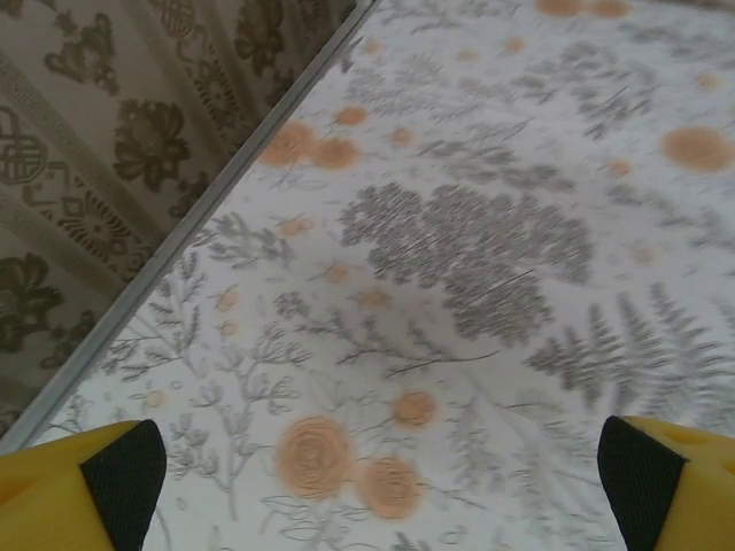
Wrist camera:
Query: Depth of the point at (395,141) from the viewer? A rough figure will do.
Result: roughly 32 centimeters
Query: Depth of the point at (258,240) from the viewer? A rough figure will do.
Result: roughly 29 centimeters
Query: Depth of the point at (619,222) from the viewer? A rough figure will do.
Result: roughly 27 centimeters
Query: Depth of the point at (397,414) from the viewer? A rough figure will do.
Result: roughly 23 centimeters
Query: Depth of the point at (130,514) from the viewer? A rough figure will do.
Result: roughly 8 centimeters
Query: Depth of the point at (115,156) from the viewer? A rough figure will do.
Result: roughly 30 centimeters
